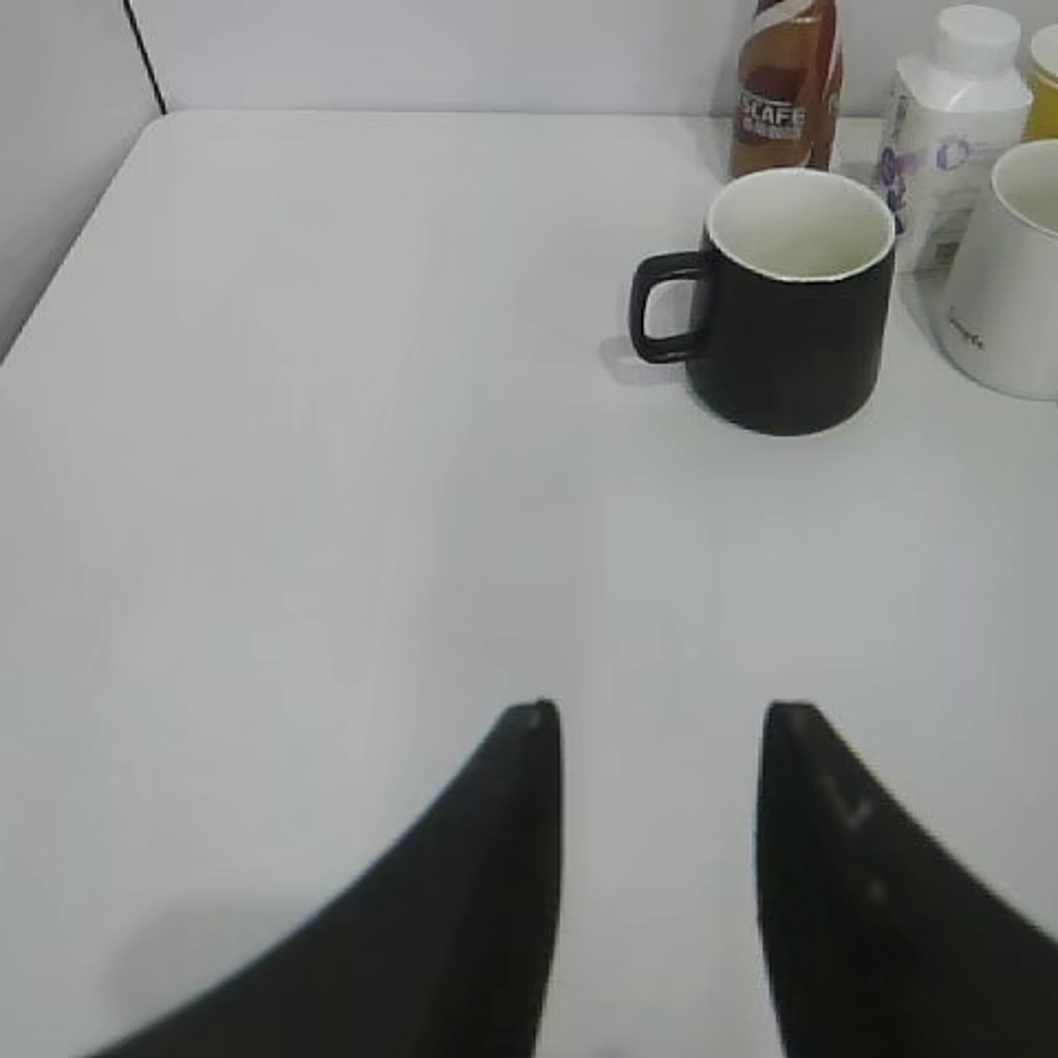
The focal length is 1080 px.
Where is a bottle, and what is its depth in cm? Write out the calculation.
Pixel: (792, 56)
Edges: (742, 84), (838, 93)
Apparent size = sqrt((838 - 742)**2 + (93 - 84)**2) = 96 px
Actual size ~ 5.0 cm
Distance from the camera = focal length * actual size / apparent size = 1080 * 5.0 / 96 = 56.2 cm
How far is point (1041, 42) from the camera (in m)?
0.58
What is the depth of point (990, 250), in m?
0.48
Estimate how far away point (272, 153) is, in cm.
64.2
